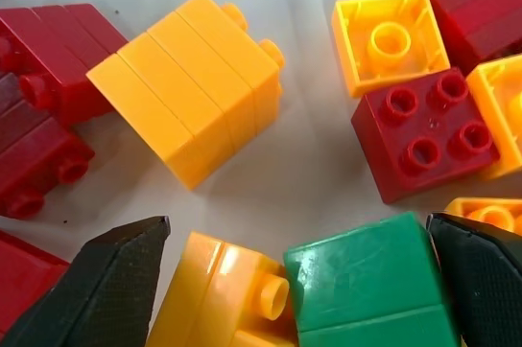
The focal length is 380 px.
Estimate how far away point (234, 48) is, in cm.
9.6
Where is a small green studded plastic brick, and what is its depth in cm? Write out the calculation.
Location: (378, 339)
Edges: (300, 346), (446, 311)
Apparent size = √((446 - 300)² + (346 - 311)²) = 150 px
Real size ≈ 3.1 cm
Distance from the camera = focal length · real size / apparent size = 380 · 3.1 / 150 = 7.9 cm
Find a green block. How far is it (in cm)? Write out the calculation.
Location: (374, 270)
Edges: (352, 230), (371, 317)
Apparent size = √((371 - 352)² + (317 - 230)²) = 89 px
Real size ≈ 1.9 cm
Distance from the camera = focal length · real size / apparent size = 380 · 1.9 / 89 = 8.1 cm
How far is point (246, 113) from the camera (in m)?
0.10
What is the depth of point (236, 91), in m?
0.09
